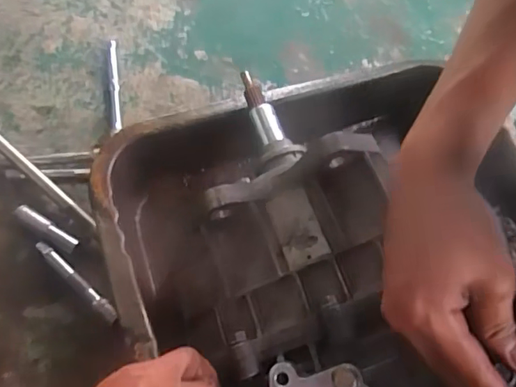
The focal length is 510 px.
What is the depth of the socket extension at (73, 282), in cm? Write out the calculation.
Edge pixels: (36, 243), (116, 320)
True size: about 11.6 cm
Size in the image = sqrt((116 - 36)^2 + (320 - 243)^2) = 111 px
Depth = focal length * true size / size in the image = 510 * 11.6 / 111 = 53.3 cm
